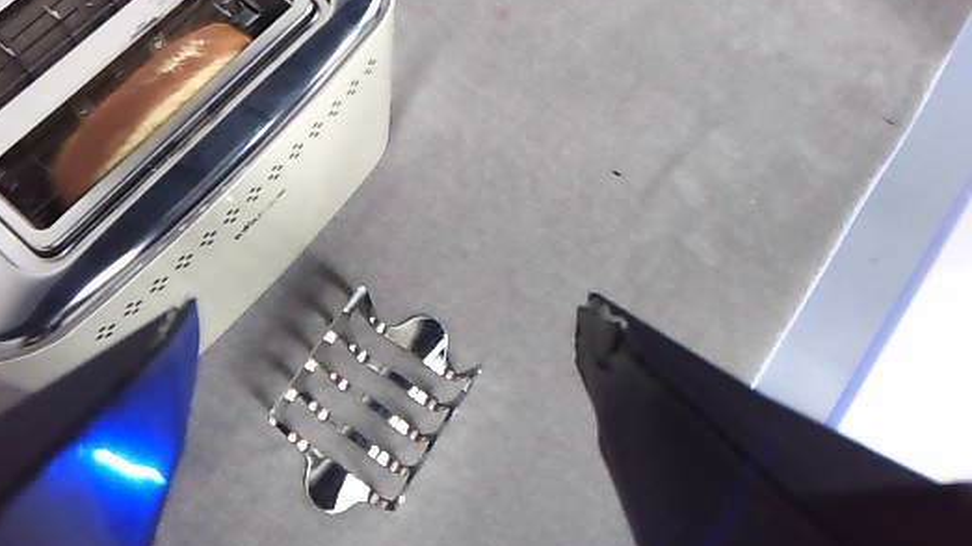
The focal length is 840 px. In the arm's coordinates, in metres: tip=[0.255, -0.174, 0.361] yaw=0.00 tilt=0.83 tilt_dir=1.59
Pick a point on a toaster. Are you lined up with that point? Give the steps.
Toaster: pixel (106, 130)
Where the gripper would land if lowered vertically: (409, 508)
Error right in the image ≈ -0.116 m
Error up in the image ≈ 0.124 m
Image right, in the arm's axes = (cos(yaw), sin(yaw)) = (cos(0.00), sin(0.00)) = (1.000, 0.000)
Image up, in the arm's axes = (-sin(yaw), cos(yaw)) = (0.000, 1.000)
Move = error right × image right + error up × image up = -0.116 × (1.000, 0.000) + 0.124 × (0.000, 1.000) = (-0.116, 0.124) m
Target = tip + move = (0.255, -0.174) + (-0.116, 0.124) = (0.139, -0.050) m
Length of the move = √((-0.116)² + 0.124²) = 0.170 m
Lined up (within 0.02 m)? 0.170 ≥ 0.02, so no
